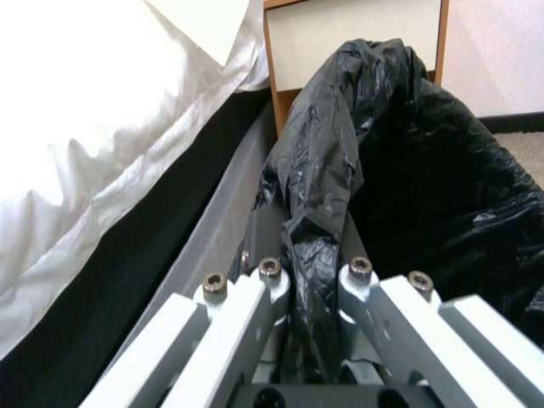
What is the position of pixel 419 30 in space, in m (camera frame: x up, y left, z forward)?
(0.272, -0.309, 0.574)

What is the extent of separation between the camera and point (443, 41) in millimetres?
573

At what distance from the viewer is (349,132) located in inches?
4.70

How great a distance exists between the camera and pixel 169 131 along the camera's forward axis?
0.395m

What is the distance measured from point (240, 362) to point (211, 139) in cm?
56.6

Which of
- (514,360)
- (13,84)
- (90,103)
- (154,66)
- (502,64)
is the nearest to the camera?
(514,360)

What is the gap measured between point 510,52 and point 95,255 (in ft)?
3.628

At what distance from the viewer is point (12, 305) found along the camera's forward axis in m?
0.223

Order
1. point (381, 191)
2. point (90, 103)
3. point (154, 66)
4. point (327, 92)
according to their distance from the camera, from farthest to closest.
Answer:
point (154, 66) > point (90, 103) > point (381, 191) > point (327, 92)

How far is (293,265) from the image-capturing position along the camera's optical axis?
0.315 ft

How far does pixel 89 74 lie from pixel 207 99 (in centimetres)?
22.1

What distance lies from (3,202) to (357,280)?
26.3 centimetres

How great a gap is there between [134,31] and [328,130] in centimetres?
31.4

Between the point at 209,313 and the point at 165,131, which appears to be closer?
the point at 209,313

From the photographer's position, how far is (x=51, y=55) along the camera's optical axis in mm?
246

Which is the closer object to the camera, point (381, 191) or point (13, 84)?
point (381, 191)

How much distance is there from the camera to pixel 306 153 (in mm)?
114

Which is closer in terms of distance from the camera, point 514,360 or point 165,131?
point 514,360

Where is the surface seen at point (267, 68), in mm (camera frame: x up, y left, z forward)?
(267, 13, 726)

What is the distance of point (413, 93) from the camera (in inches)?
6.38

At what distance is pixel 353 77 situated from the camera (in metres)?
0.135

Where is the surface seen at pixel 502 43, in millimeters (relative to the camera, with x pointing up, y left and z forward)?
(352, -677, 806)

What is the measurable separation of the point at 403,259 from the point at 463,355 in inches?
6.39
